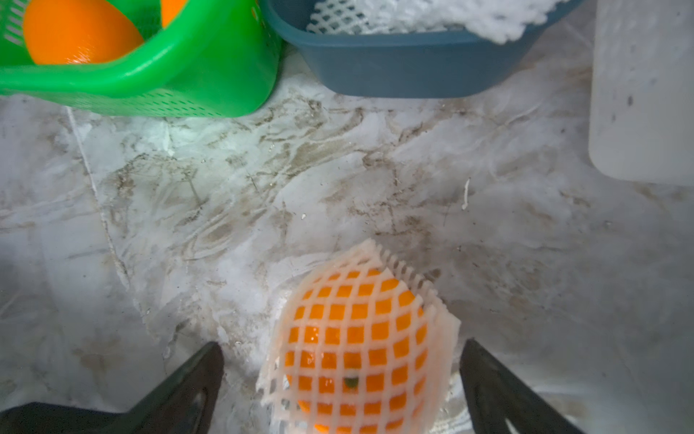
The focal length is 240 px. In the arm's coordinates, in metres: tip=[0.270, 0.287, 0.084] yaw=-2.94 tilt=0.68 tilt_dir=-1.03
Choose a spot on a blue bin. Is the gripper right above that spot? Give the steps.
Blue bin: at (437, 64)
Where the gripper would land: (346, 350)
Error right in the picture ≈ 0.043 m
Error up in the picture ≈ 0.128 m
Picture right, in the arm's axes = (cos(yaw), sin(yaw)) = (cos(-2.94), sin(-2.94)) = (-0.980, -0.200)
Picture up, in the arm's axes = (-sin(yaw), cos(yaw)) = (0.200, -0.980)
Move = error right × picture right + error up × picture up = 0.043 × (-0.980, -0.200) + 0.128 × (0.200, -0.980) = (-0.017, -0.134) m
Goal = tip + move = (0.270, 0.287) + (-0.017, -0.134) = (0.253, 0.153) m
Length of the move = √((-0.017)² + (-0.134)²) = 0.135 m
Lined up (within 0.02 m)? 0.135 ≥ 0.02, so no
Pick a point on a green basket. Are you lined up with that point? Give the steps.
Green basket: at (201, 68)
Where the gripper would land: (346, 350)
Error right in the picture ≈ -0.080 m
Error up in the picture ≈ 0.129 m
Picture right, in the arm's axes = (cos(yaw), sin(yaw)) = (cos(-2.94), sin(-2.94)) = (-0.980, -0.200)
Picture up, in the arm's axes = (-sin(yaw), cos(yaw)) = (0.200, -0.980)
Move = error right × picture right + error up × picture up = -0.080 × (-0.980, -0.200) + 0.129 × (0.200, -0.980) = (0.104, -0.110) m
Goal = tip + move = (0.270, 0.287) + (0.104, -0.110) = (0.374, 0.177) m
Length of the move = √(0.104² + (-0.110)²) = 0.151 m
Lined up (within 0.02 m)? 0.151 ≥ 0.02, so no
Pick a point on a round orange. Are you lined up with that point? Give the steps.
Round orange: at (73, 30)
Where the gripper would land: (346, 350)
Error right in the picture ≈ -0.201 m
Error up in the picture ≈ 0.183 m
Picture right, in the arm's axes = (cos(yaw), sin(yaw)) = (cos(-2.94), sin(-2.94)) = (-0.980, -0.200)
Picture up, in the arm's axes = (-sin(yaw), cos(yaw)) = (0.200, -0.980)
Move = error right × picture right + error up × picture up = -0.201 × (-0.980, -0.200) + 0.183 × (0.200, -0.980) = (0.234, -0.139) m
Goal = tip + move = (0.270, 0.287) + (0.234, -0.139) = (0.504, 0.148) m
Length of the move = √(0.234² + (-0.139)²) = 0.272 m
Lined up (within 0.02 m)? 0.272 ≥ 0.02, so no
